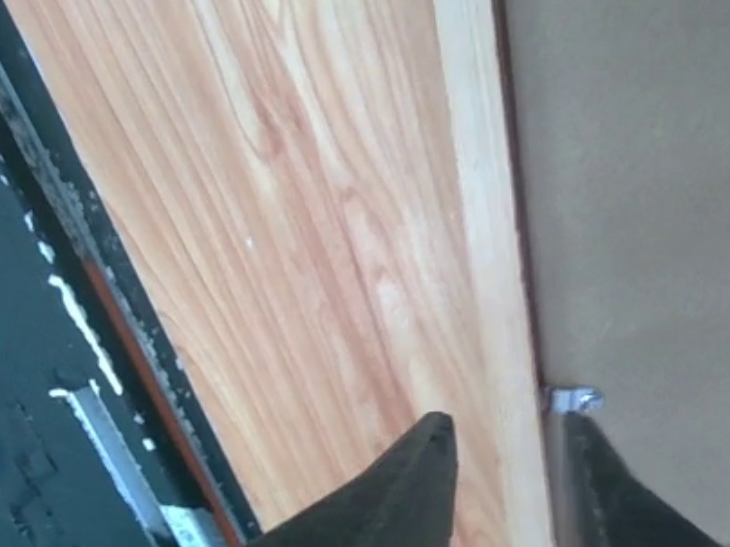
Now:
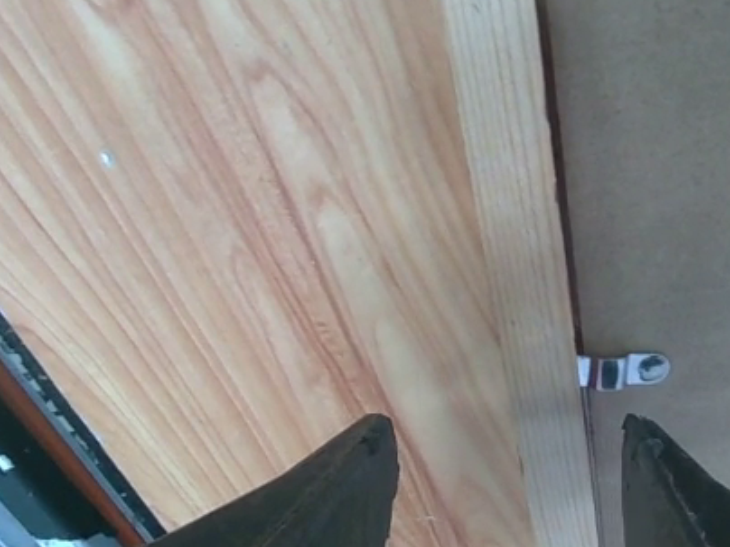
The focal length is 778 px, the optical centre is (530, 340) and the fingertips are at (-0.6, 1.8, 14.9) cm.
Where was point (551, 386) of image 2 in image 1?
[522, 409]
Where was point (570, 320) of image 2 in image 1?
[534, 363]
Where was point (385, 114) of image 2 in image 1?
[424, 222]
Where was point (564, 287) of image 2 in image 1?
[530, 341]
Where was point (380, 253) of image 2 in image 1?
[414, 312]
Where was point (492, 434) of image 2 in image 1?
[482, 442]
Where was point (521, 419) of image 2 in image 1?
[501, 432]
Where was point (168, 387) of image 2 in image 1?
[267, 396]
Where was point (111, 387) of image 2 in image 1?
[229, 393]
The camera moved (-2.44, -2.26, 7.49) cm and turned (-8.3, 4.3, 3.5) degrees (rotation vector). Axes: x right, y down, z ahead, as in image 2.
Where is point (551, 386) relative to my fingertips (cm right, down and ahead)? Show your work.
Same point in image 1: (522, 409)
Lens distortion: small
With the camera's turn undone = (522, 409) rotated by (8.3, -4.3, -3.5) degrees = (464, 298)
Shift in y = 298 - 386 = -88 px
Pixels from centre = 298 - 340 = -42 px
Depth = (focal length · move down - pixels from centre · move ahead) / shift = (778 · (-2.26) - (-42) · 7.49) / (-88) = (-1758.28 - (-314.58)) / (-88) = -1443.7 / (-88) = 16.4 cm
Right of the camera = (x - centre x) · depth / focal length = (551 - 530) · 16.4 / 778 = 0.4 cm
Down from the camera = (y - centre y) · depth / focal length = (386 - 340) · 16.4 / 778 = 1.0 cm
Offset = (right, down, depth) - fingertips = (0.4, 1.0, 16.4) - (-0.6, 1.8, 14.9) = (1.0, -0.8, 1.5) cm
Is that point where the fingertips would close? no
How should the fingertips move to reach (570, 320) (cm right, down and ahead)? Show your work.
Same point in image 1: (534, 363)
Lens distortion: small
With the camera's turn undone = (534, 363) rotated by (8.3, -4.3, -3.5) degrees = (473, 251)
Shift in x = 473 - 570 = -97 px
Pixels from centre = 473 - 530 = -57 px
Depth = (focal length · move right - pixels from centre · move ahead) / shift = (778 · (-2.44) - (-57) · 7.49) / (-97) = (-1898.32 - (-426.93)) / (-97) = -1471.39 / (-97) = 15.2 cm
Right of the camera = (x - centre x) · depth / focal length = (570 - 530) · 15.2 / 778 = 0.8 cm
Down from the camera = (y - centre y) · depth / focal length = (320 - 340) · 15.2 / 778 = -0.4 cm
Offset = (right, down, depth) - fingertips = (0.8, -0.4, 15.2) - (-0.6, 1.8, 14.9) = (1.4, -2.2, 0.3) cm
Is that point where the fingertips would close? no
